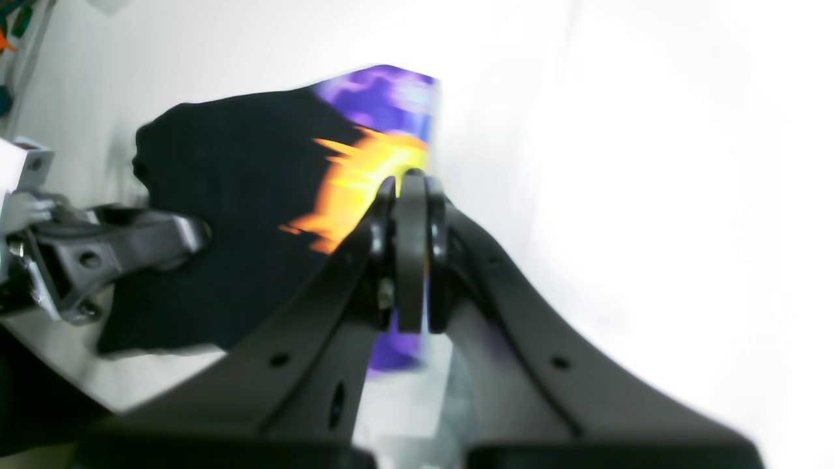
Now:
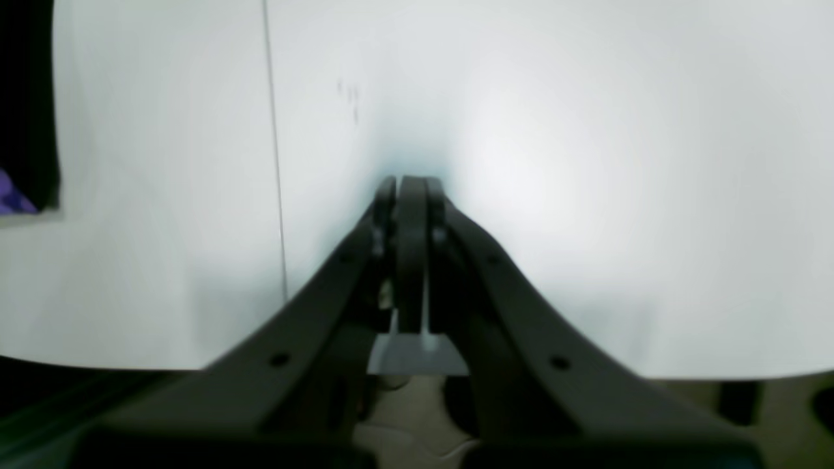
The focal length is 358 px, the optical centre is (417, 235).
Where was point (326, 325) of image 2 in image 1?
on the gripper
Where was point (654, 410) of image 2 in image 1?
on the gripper
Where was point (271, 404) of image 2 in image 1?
on the gripper
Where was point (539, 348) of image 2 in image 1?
on the gripper
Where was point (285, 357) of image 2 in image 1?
on the gripper
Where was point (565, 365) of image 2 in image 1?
on the gripper
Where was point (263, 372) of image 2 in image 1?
on the gripper
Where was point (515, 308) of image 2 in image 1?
on the gripper
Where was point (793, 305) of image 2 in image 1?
out of view
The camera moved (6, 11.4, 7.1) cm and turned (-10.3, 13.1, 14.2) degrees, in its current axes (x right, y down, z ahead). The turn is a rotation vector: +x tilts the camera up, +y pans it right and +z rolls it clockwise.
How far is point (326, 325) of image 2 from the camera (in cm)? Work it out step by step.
In image 1: it moves with the camera, so can't triangulate
Estimated depth: about 6.5 cm
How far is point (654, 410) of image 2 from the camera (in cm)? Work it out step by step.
In image 1: it moves with the camera, so can't triangulate
Estimated depth: about 4.9 cm
